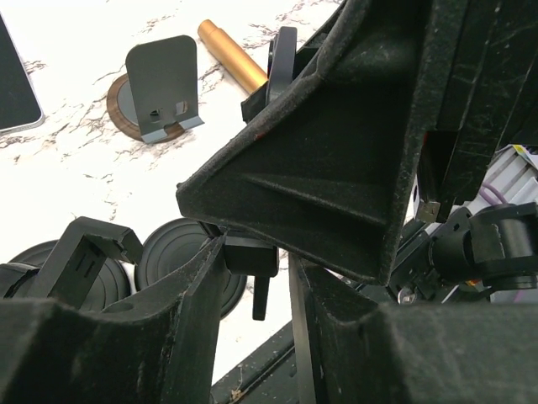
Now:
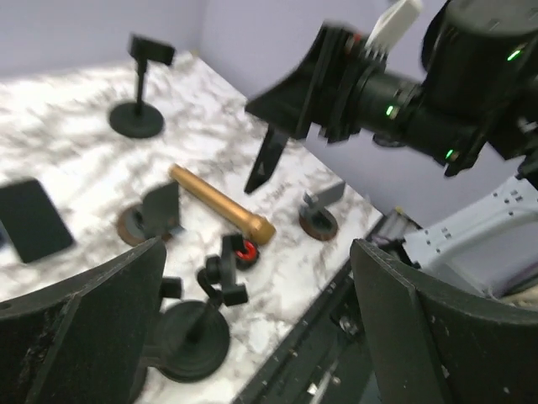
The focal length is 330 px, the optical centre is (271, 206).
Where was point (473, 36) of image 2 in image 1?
moved
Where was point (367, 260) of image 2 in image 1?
on the gripper
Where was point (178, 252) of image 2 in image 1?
[191, 153]
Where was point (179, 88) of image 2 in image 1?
out of view
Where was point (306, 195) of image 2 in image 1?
hidden
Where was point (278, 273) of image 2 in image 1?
hidden
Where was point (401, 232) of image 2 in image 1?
[512, 181]
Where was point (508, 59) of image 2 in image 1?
out of view
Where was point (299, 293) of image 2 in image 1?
hidden
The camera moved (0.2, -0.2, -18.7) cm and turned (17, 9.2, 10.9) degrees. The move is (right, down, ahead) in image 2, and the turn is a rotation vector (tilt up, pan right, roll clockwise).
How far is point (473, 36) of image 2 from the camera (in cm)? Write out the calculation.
Match in image 1: it moved, so can't triangulate
Estimated depth ≈ 20.1 cm
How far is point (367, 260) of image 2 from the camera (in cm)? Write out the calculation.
Match in image 1: it moves with the camera, so can't triangulate
Estimated depth ≈ 12.4 cm
